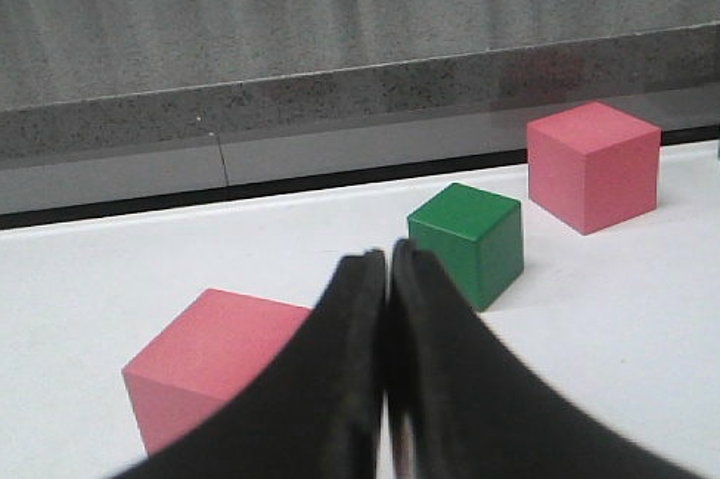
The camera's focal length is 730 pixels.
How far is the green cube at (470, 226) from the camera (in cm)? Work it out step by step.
True size: about 6.7 cm
Edge pixels: (439, 192), (517, 277)
Size in the image = sqrt((517 - 439)^2 + (277 - 192)^2) = 115 px
Depth = focal length * true size / size in the image = 730 * 6.7 / 115 = 42.5 cm
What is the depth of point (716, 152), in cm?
54.9
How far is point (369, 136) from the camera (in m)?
0.555
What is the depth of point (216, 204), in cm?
55.9
